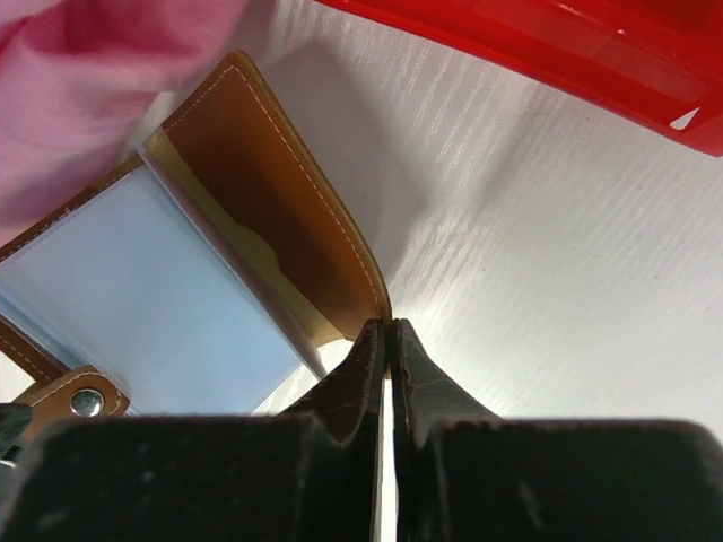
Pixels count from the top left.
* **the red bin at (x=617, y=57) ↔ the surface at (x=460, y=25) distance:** 0.04 m
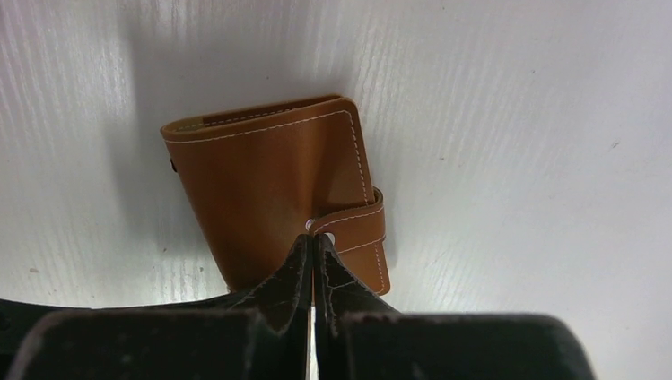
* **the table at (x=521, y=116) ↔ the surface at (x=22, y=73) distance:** 0.20 m
